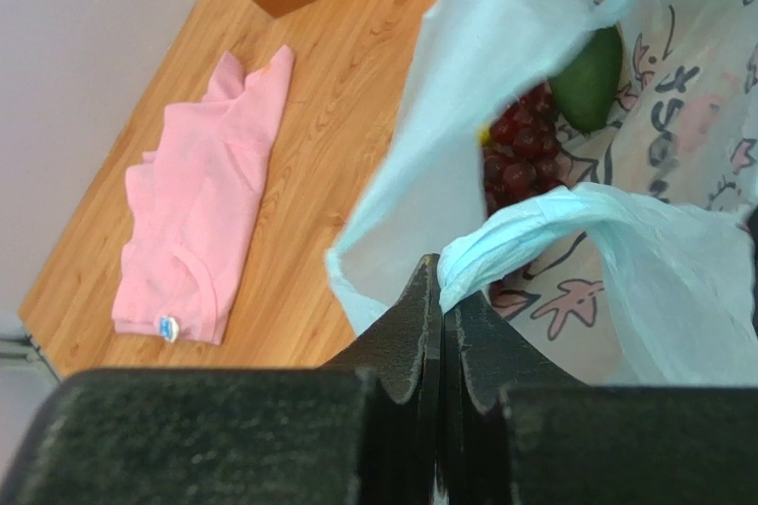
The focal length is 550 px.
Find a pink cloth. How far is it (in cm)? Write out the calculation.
Pixel: (196, 183)
Edges: (156, 334), (226, 53)
Apparent size = sqrt((226 - 156)^2 + (334 - 53)^2) = 290 px
Actual size ≈ 31.8 cm
Distance from the camera = focal length * actual size / apparent size = 550 * 31.8 / 290 = 60.3 cm
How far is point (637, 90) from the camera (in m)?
0.392
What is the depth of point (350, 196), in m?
0.527
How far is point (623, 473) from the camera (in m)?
0.031
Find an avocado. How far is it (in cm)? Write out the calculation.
Pixel: (585, 82)
Edges: (564, 115), (623, 55)
Apparent size = sqrt((623 - 564)^2 + (115 - 55)^2) = 84 px
Actual size ≈ 5.9 cm
Distance from the camera = focal length * actual size / apparent size = 550 * 5.9 / 84 = 38.6 cm
